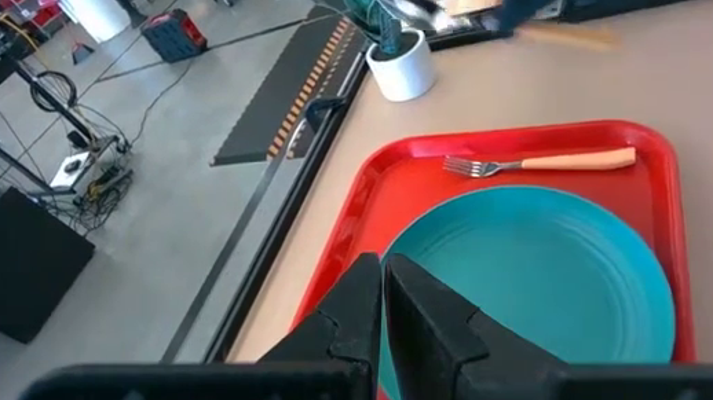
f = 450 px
For the fork at column 544, row 164 and the spot at column 366, row 154, whose distance to the camera is larger?
(A) the fork at column 544, row 164 (B) the spot at column 366, row 154
(B)
For the spot at column 603, row 217 and the spot at column 125, row 307, whose distance to the camera is larger?
(A) the spot at column 603, row 217 (B) the spot at column 125, row 307
(B)
For the spot at column 183, row 0 and the spot at column 203, row 271, whose distance to the camera is larger?
(A) the spot at column 203, row 271 (B) the spot at column 183, row 0
(B)
From where this photo was taken, how far away is the spot at column 693, row 22?
(A) 56 cm (B) 107 cm
(A)
Find the distance between the spot at column 307, row 187 and the camera.
(A) 287 cm (B) 140 cm (C) 589 cm (D) 68 cm
(D)
